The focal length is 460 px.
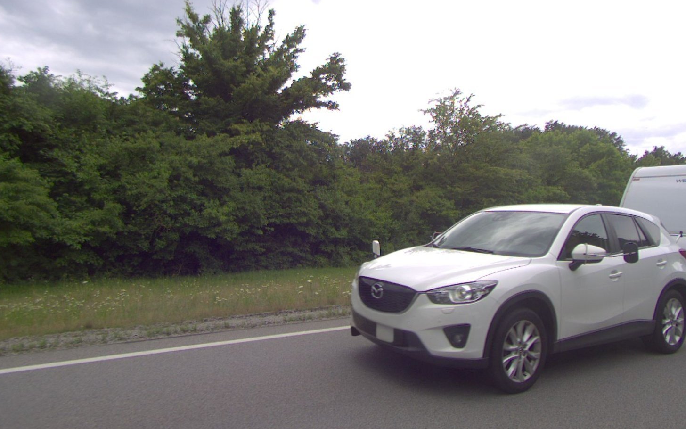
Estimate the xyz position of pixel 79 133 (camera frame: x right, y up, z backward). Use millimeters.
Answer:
(-9289, 2749, -15809)

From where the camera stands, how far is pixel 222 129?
19523 mm

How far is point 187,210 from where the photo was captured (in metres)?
14.5

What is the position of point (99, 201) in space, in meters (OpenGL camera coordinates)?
(-8.07, 0.43, -14.93)

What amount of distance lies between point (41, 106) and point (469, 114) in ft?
68.4

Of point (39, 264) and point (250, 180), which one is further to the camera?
point (250, 180)

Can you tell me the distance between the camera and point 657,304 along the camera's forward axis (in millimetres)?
5441

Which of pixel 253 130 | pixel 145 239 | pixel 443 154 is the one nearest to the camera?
pixel 145 239

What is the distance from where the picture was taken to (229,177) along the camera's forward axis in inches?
617

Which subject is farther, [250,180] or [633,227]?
[250,180]

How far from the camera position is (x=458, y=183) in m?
26.8

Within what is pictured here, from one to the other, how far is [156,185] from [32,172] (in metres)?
3.14

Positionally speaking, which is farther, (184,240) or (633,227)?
(184,240)

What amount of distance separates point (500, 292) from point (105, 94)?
17333 mm

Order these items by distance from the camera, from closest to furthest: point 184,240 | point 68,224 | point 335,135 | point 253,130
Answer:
1. point 68,224
2. point 184,240
3. point 253,130
4. point 335,135

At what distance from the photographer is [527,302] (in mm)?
4770

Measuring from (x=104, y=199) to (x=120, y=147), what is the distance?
215 centimetres

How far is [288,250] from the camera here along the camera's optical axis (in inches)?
720

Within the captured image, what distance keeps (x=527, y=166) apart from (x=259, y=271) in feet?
65.8

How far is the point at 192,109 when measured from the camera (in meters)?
20.5

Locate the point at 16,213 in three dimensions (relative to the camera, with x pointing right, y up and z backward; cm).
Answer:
(-803, 2, -1095)

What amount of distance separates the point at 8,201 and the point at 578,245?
40.2 feet

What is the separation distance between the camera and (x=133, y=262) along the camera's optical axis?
15270 millimetres
